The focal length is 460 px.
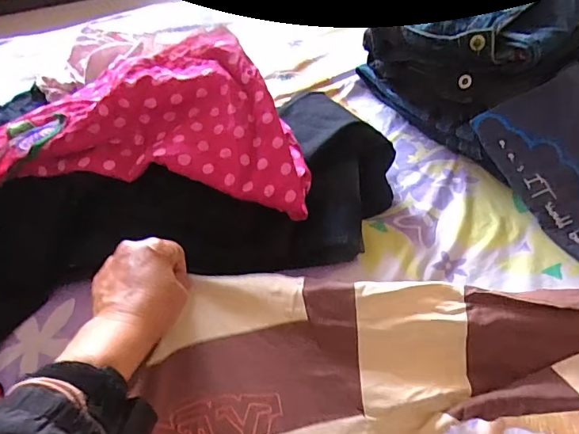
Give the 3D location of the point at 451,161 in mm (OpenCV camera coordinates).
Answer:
(230, -79, 662)

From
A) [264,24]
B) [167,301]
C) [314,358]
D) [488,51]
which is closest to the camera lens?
[167,301]

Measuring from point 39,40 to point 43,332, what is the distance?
75.4 centimetres

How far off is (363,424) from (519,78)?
466mm

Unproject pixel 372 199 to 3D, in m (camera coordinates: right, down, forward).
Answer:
(0.108, -0.022, 0.606)

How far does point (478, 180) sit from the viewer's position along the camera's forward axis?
63.0 centimetres

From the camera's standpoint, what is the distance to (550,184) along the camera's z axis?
573mm

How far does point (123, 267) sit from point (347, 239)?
0.265m

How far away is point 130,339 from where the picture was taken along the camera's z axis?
0.343 meters

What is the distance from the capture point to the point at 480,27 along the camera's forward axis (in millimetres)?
598

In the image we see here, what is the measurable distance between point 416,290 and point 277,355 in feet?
0.464

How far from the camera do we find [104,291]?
1.264ft

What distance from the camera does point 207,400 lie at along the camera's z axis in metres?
0.403

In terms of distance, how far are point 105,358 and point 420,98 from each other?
541 millimetres

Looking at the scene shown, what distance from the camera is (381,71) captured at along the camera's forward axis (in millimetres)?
689

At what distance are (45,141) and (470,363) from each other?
483mm

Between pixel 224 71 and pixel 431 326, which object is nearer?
pixel 431 326

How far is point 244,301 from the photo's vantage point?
448 mm

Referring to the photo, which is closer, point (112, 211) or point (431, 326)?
point (431, 326)

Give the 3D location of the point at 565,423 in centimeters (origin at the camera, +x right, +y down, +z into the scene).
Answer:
(24.9, 18.6, 42.3)

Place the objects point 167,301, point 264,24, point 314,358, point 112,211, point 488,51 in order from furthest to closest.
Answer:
point 264,24
point 488,51
point 112,211
point 314,358
point 167,301

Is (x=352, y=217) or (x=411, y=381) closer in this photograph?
(x=411, y=381)

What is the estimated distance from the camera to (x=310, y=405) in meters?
0.405
